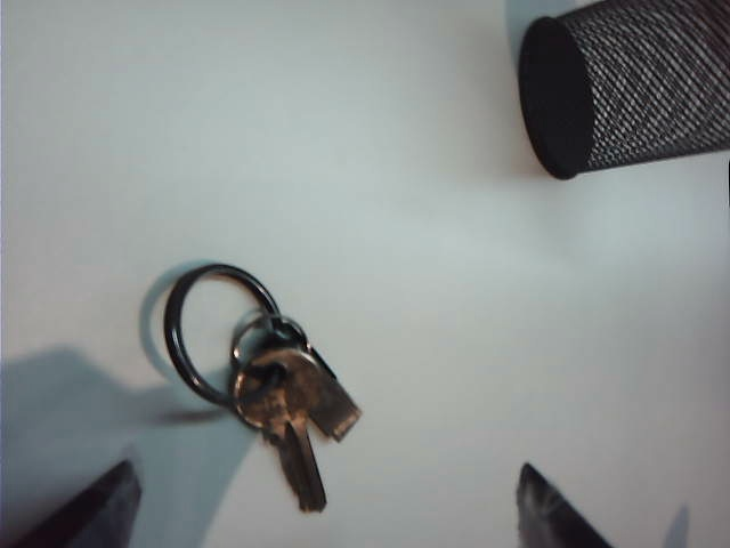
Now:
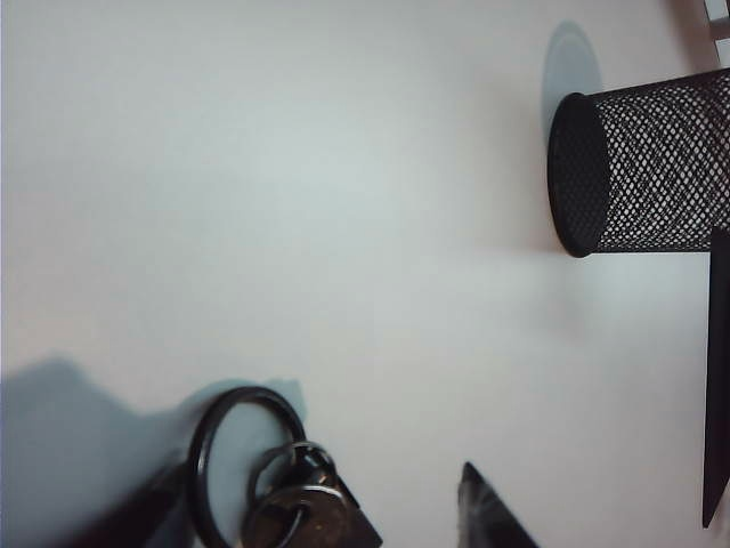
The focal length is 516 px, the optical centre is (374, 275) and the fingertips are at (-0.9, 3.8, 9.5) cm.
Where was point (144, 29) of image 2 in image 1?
out of view
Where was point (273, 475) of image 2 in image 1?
[255, 346]
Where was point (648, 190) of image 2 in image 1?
[632, 107]
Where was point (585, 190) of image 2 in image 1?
[566, 108]
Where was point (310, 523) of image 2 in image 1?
[288, 382]
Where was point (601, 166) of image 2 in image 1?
[582, 87]
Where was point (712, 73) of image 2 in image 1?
out of view
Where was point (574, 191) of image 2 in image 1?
[552, 110]
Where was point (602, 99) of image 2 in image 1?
[575, 23]
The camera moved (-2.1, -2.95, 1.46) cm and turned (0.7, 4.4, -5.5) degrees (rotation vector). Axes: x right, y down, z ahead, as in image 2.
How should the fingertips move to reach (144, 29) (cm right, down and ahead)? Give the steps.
Same point in image 1: out of view, so can't triangulate
Depth by eye ≈ 9.6 cm
Right of the camera = (x − centre x) × depth ÷ focal length = (144 − 374) × 9.6 ÷ 516 = -4.3 cm
Down from the camera = (y − centre y) × depth ÷ focal length = (29 − 275) × 9.6 ÷ 516 = -4.6 cm
From the fingertips = (right, down, depth) − fingertips = (-4.3, -4.6, 9.6) − (-0.9, 3.8, 9.5) = (-3.4, -8.4, 0.1) cm
Between the fingers? no
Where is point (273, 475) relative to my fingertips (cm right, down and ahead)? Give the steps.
Same point in image 1: (255, 346)
Lens distortion: small
With the camera's turn undone = (255, 346) rotated by (-0.7, -4.4, 5.5) degrees = (205, 340)
Parallax in y = 340 − 475 = -135 px
Pixels from centre = 340 − 275 = 65 px
Depth = (focal length × move down − pixels from centre × move ahead) ÷ parallax = (516 × (-2.95) − 65 × 1.46) ÷ (-135) = (-1522.2 − 94.9) ÷ (-135) = -1617.1 ÷ (-135) = 12.0 cm
Right of the camera = (x − centre x) × depth ÷ focal length = (273 − 374) × 12.0 ÷ 516 = -2.3 cm
Down from the camera = (y − centre y) × depth ÷ focal length = (475 − 275) × 12.0 ÷ 516 = 4.7 cm
From the fingertips = (right, down, depth) − fingertips = (-2.3, 4.7, 12.0) − (-0.9, 3.8, 9.5) = (-1.4, 0.9, 2.5) cm
Between the fingers? no
